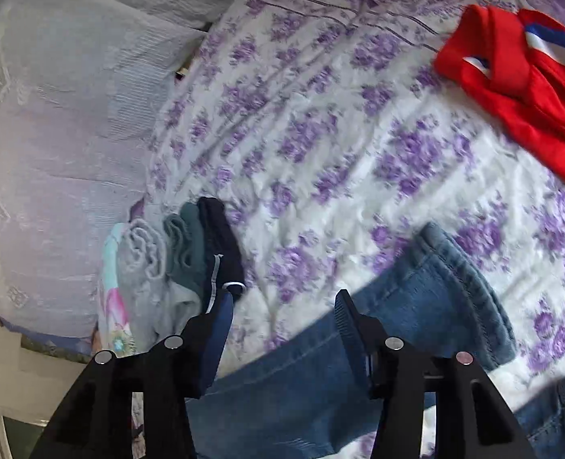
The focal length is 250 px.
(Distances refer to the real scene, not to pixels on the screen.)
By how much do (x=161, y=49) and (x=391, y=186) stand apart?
471 mm

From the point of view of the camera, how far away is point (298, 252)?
0.836 ft

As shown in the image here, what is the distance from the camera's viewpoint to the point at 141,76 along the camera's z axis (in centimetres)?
36.5

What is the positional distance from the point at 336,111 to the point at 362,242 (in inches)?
6.32

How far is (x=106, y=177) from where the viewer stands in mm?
542

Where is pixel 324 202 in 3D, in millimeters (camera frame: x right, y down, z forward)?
(42, -27, 245)

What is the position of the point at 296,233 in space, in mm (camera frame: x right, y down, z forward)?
(14, 5, 263)

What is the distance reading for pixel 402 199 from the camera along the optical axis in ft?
0.610

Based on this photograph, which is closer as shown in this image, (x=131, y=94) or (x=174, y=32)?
(x=174, y=32)

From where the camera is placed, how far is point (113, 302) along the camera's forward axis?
0.521 meters

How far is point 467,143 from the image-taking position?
0.490ft

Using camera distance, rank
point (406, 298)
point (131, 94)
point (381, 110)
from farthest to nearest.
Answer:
point (131, 94) → point (381, 110) → point (406, 298)

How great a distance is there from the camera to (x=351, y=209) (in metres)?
0.221

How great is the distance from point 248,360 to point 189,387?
238 mm

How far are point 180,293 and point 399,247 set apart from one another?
0.258 metres

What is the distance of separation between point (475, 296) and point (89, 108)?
677 mm

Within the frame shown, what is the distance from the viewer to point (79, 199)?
0.545 meters

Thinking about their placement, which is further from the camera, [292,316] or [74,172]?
[74,172]

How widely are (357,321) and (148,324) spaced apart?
31.8cm

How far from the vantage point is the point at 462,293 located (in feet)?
0.420

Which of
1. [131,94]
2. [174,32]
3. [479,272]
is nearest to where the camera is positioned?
[479,272]

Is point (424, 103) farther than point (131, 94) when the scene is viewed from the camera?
No

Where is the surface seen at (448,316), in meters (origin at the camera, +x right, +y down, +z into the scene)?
(0.113, 0.059, 0.134)
